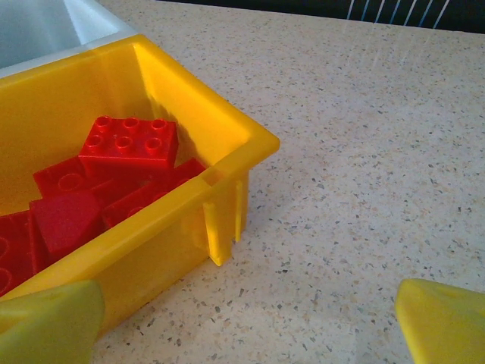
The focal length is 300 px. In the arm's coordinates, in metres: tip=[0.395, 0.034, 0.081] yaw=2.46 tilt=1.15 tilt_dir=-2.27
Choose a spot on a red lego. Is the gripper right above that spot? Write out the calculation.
Red lego: at (122, 148)
Where the gripper would land: (241, 344)
Gap right in the picture ≈ -0.066 m
Gap up in the picture ≈ 0.084 m
Picture right, in the arm's axes = (cos(yaw), sin(yaw)) = (cos(2.46), sin(2.46)) = (-0.777, 0.630)
Picture up, in the arm's axes = (-sin(yaw), cos(yaw)) = (-0.630, -0.777)
Move = gap right × picture right + gap up × picture up = -0.066 × (-0.777, 0.630) + 0.084 × (-0.630, -0.777) = (-0.002, -0.107) m
Target = tip + move = (0.395, 0.034) + (-0.002, -0.107) = (0.393, -0.073) m
Distance to move = √((-0.002)² + (-0.107)²) = 0.107 m
Lined up (within 0.02 m)? 0.107 ≥ 0.02, so no
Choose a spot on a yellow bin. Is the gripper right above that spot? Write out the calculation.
Yellow bin: at (123, 79)
Where the gripper would land: (241, 344)
Gap right in the picture ≈ -0.073 m
Gap up in the picture ≈ 0.130 m
Picture right, in the arm's axes = (cos(yaw), sin(yaw)) = (cos(2.46), sin(2.46)) = (-0.777, 0.630)
Picture up, in the arm's axes = (-sin(yaw), cos(yaw)) = (-0.630, -0.777)
Move = gap right × picture right + gap up × picture up = -0.073 × (-0.777, 0.630) + 0.130 × (-0.630, -0.777) = (-0.025, -0.147) m
Target = tip + move = (0.395, 0.034) + (-0.025, -0.147) = (0.370, -0.113) m
Distance to move = √((-0.025)² + (-0.147)²) = 0.149 m
Lined up (within 0.02 m)? 0.149 ≥ 0.02, so no
